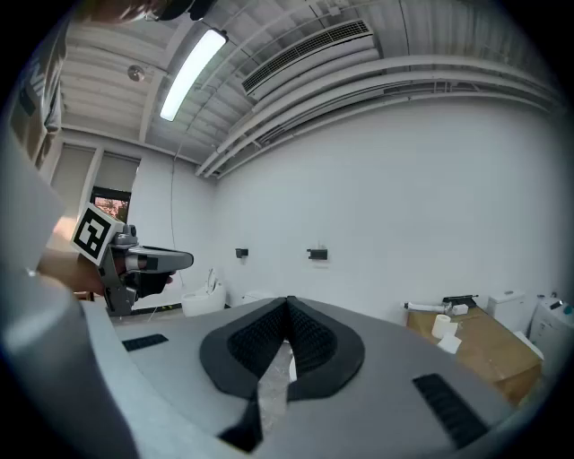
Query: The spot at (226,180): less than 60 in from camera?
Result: Nope.
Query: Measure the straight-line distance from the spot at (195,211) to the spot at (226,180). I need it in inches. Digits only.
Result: 33.2
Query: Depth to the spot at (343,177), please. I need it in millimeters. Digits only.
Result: 1176
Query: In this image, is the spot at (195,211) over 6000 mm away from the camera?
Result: Nope.
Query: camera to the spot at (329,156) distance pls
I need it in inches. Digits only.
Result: 49.8
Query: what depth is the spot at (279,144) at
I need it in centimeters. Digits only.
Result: 169.4
